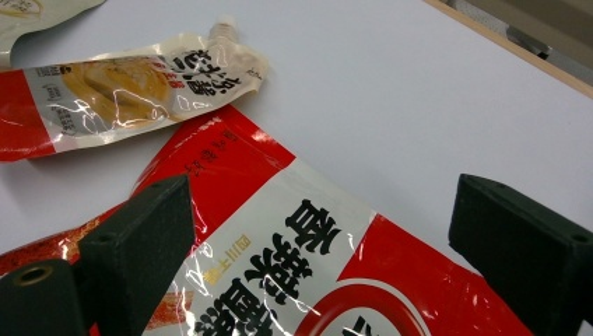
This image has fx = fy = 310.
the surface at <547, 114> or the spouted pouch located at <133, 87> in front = the spouted pouch located at <133, 87>
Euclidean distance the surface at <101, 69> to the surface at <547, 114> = 0.36 m
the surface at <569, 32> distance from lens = 1.05 m
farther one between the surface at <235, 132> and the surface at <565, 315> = the surface at <235, 132>
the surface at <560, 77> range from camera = 0.38 m
